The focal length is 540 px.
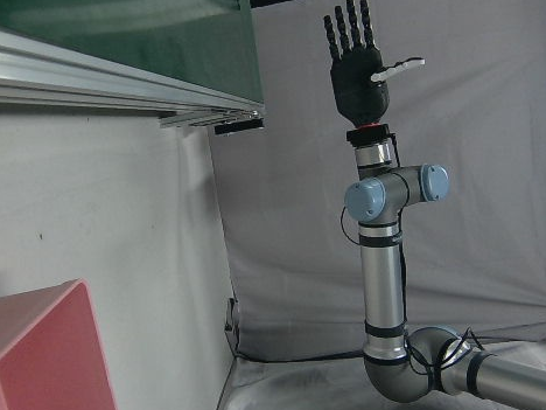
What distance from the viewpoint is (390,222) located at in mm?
1028

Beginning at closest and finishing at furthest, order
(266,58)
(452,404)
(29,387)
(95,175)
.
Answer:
(29,387)
(95,175)
(452,404)
(266,58)

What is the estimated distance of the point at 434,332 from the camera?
1.202 m

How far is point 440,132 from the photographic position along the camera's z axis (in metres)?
1.460

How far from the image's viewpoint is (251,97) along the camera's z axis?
1.014m

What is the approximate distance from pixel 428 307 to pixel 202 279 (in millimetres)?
677

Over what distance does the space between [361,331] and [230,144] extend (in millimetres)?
647

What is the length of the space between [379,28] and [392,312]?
0.763m

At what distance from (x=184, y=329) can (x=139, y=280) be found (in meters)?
0.248

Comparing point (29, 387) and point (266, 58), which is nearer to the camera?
point (29, 387)

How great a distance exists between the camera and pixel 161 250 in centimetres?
98.2

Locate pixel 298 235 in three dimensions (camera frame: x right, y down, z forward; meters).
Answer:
(0.071, 0.086, 1.541)

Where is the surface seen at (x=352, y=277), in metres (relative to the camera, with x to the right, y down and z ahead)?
(0.227, 0.206, 1.555)

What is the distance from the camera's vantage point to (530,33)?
1.404m

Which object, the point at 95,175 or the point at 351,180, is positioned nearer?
the point at 95,175

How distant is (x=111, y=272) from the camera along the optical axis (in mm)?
748

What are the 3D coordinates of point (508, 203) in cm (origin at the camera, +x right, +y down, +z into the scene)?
(62.9, -0.4, 148.1)

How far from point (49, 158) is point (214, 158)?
35.88 inches

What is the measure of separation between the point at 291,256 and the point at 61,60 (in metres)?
1.333

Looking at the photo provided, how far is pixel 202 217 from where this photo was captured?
1.323 m

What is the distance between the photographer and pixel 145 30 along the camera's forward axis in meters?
0.394

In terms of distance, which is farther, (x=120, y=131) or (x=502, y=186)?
(x=502, y=186)

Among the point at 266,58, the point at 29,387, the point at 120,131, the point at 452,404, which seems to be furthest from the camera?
the point at 266,58
